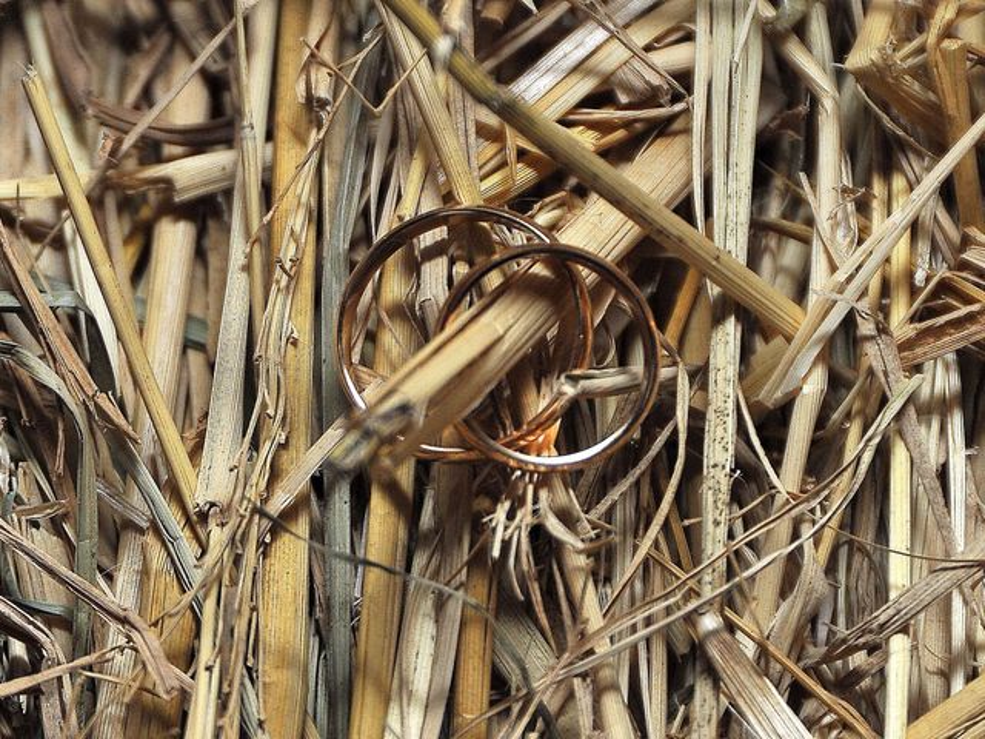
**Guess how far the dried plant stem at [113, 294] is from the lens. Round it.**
13 cm

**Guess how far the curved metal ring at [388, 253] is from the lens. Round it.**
12 cm

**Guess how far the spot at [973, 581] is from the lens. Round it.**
13 cm

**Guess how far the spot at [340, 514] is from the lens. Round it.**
13 cm

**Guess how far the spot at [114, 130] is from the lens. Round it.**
14 cm

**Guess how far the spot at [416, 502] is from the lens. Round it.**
13 cm

